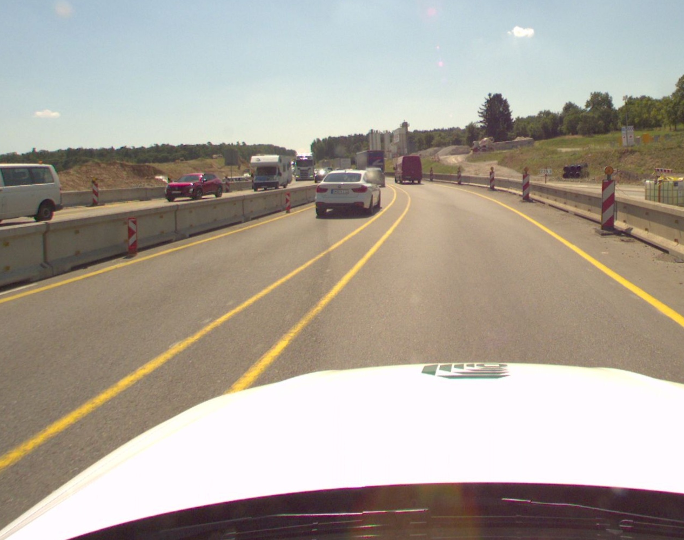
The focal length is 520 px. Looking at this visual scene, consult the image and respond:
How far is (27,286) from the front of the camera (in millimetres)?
8241

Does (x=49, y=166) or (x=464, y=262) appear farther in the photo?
(x=49, y=166)

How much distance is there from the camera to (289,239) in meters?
11.8

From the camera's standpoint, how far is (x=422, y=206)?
66.9 ft

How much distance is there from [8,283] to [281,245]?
13.9ft

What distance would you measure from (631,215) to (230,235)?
29.7ft

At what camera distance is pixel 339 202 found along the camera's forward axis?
16040mm

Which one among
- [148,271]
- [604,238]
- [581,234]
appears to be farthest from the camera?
[581,234]

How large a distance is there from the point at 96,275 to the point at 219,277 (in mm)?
1944

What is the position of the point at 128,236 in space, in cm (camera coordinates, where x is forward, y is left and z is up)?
(1082, 377, 69)

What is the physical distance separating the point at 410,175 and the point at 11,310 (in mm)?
41772

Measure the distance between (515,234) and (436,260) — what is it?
11.5 ft

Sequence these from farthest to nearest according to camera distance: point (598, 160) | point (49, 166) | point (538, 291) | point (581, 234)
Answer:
point (598, 160) → point (49, 166) → point (581, 234) → point (538, 291)

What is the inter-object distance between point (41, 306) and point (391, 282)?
394 centimetres

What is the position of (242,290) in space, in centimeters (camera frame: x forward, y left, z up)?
(710, 114, -22)

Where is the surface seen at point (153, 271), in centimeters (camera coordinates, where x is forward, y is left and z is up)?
(894, 273, 5)

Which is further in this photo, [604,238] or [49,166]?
[49,166]

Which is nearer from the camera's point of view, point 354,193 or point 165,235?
point 165,235

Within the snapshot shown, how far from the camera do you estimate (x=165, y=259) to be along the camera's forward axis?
32.3 feet

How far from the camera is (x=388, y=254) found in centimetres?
929

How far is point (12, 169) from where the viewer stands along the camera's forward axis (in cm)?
1867

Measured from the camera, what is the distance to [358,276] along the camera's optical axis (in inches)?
300

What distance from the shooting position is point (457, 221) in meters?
14.2
